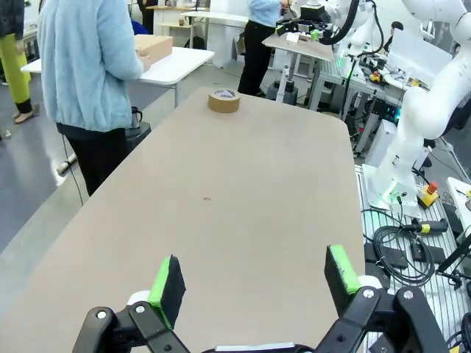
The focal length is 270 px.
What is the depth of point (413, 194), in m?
0.820
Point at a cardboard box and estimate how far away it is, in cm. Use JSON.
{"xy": [157, 47], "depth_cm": 123.2}
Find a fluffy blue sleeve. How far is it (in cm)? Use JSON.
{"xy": [123, 64], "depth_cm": 68.3}
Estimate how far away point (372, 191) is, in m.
0.865
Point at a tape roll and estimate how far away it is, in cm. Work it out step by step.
Position in the image: (223, 101)
Edges: (208, 101), (239, 101)
Apparent size = 239 - 208 = 31 px
Actual size ≈ 10.2 cm
Depth = focal length × actual size / apparent size = 270 × 10.2 / 31 = 88.8 cm
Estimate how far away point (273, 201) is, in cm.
58.7
